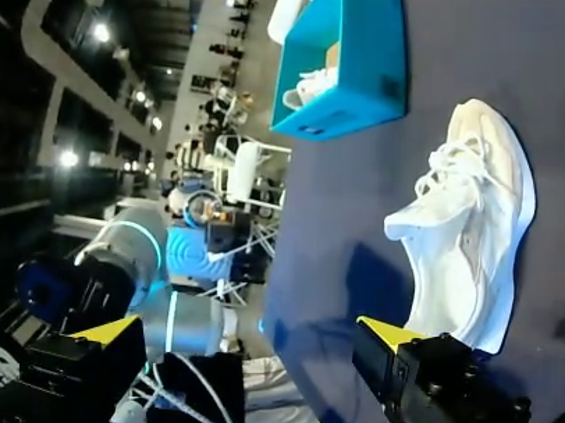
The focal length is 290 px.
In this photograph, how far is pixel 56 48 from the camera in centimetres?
408.2

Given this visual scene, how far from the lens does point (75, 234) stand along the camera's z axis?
557.4cm

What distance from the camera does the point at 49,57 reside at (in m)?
3.985

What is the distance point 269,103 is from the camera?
458.0cm

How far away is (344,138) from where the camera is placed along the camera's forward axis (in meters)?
0.667

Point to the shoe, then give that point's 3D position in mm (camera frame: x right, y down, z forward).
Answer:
[471,223], at (164, 9, 216)

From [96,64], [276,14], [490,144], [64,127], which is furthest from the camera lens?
[96,64]

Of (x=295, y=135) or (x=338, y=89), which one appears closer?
(x=338, y=89)

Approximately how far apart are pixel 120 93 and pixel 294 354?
26.475ft

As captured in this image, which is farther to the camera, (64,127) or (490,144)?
(64,127)

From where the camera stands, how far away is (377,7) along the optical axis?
43.3 centimetres

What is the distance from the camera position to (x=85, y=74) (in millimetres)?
5453

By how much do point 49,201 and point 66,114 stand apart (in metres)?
2.054

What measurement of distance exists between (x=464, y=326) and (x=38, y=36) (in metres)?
6.745

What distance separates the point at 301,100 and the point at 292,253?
439mm

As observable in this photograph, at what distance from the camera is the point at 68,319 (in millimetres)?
196

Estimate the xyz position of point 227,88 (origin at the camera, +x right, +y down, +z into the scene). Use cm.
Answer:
(-123.6, -290.2, 637.5)

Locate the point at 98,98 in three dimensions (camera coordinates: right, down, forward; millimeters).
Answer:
(-4775, -3055, 6202)
